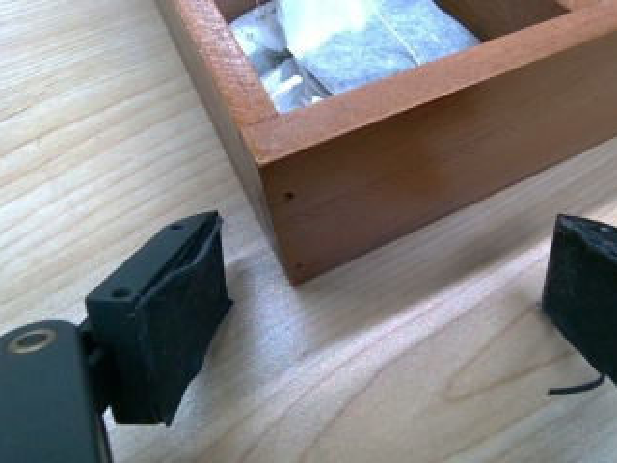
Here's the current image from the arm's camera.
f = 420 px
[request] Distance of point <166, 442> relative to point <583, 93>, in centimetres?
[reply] 11.7 cm
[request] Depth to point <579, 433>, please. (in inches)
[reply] 3.4 in
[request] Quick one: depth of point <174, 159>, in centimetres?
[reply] 12.4 cm
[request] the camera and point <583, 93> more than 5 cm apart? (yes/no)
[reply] yes
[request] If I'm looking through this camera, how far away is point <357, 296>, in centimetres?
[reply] 10.3 cm
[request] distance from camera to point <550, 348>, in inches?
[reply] 3.7 in
